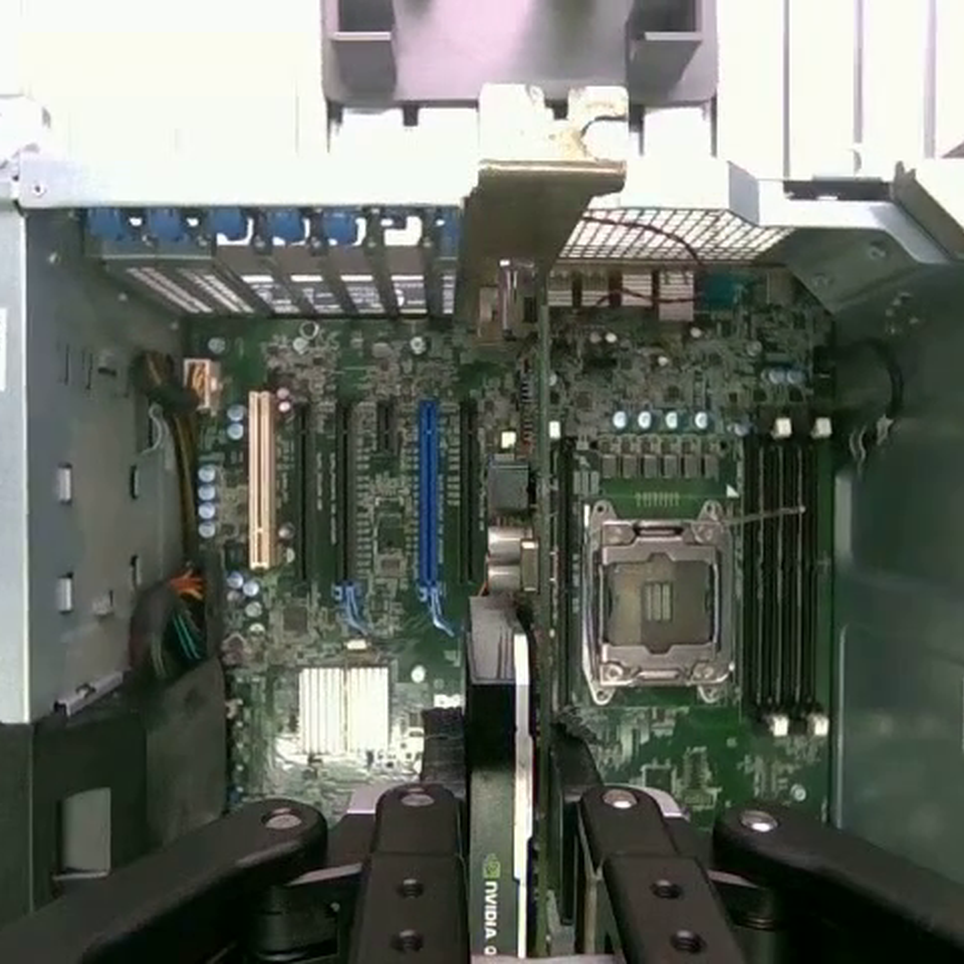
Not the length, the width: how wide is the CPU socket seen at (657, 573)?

0.077 m

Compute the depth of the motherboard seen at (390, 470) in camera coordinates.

0.397 m

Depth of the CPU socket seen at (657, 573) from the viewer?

0.398 m

